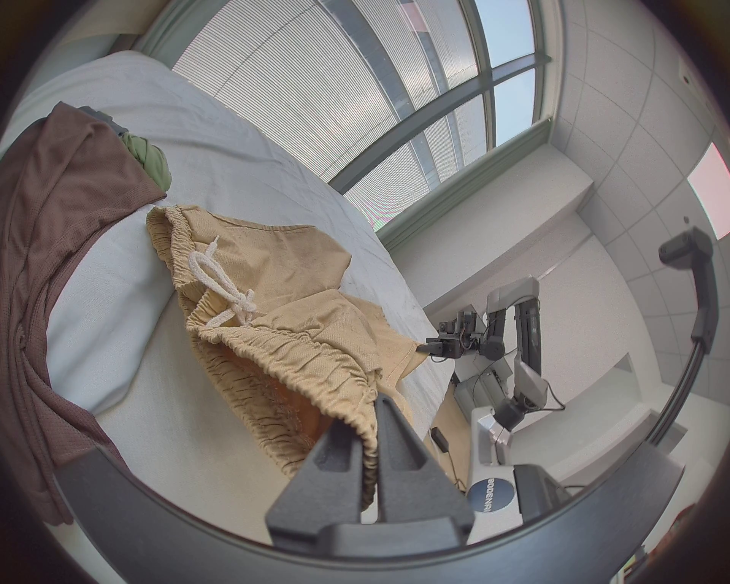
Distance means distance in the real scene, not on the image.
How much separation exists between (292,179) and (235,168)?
343 millimetres

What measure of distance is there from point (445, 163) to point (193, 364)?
2213mm

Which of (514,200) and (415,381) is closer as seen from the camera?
(415,381)

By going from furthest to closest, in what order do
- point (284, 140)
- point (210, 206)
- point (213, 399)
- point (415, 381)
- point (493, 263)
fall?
point (493, 263)
point (284, 140)
point (415, 381)
point (210, 206)
point (213, 399)

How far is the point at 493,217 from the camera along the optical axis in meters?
1.867

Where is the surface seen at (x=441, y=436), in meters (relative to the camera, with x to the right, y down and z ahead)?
(0.575, 1.079, 1.209)

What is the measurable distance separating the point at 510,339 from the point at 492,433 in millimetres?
2462

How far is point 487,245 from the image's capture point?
73.70 inches

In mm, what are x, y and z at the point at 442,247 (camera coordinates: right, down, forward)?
(867, -501, 2093)

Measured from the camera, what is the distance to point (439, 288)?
205.8 centimetres

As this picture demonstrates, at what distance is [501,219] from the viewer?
1.825 m

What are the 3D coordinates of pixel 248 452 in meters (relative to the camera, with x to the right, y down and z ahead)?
(-0.113, 0.155, 0.139)

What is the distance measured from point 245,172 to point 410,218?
1.736 m

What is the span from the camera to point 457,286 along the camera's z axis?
6.568ft

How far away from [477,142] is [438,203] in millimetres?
785

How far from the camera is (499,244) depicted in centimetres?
181.8

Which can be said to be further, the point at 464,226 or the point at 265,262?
the point at 464,226

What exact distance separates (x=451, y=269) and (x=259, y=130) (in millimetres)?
2034

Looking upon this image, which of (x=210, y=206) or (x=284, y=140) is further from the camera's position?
(x=284, y=140)

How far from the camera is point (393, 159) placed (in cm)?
140.3

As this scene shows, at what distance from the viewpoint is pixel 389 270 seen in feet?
3.755

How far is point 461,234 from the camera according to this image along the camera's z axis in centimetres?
201.3

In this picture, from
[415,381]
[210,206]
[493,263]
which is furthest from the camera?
[493,263]
